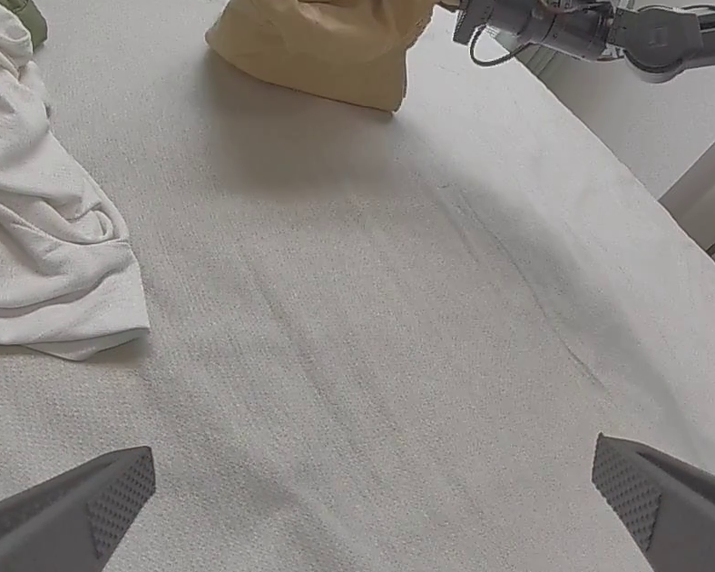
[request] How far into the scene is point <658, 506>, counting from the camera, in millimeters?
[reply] Approximately 70 millimeters
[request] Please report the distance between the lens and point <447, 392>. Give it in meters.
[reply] Approximately 0.302 meters
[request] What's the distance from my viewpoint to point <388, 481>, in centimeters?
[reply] Approximately 24.2 centimeters
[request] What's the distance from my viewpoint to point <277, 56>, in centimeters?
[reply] Approximately 37.9 centimeters
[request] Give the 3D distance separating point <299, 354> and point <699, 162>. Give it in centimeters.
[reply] Approximately 199.2 centimeters
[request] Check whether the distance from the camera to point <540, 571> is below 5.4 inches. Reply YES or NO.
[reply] NO
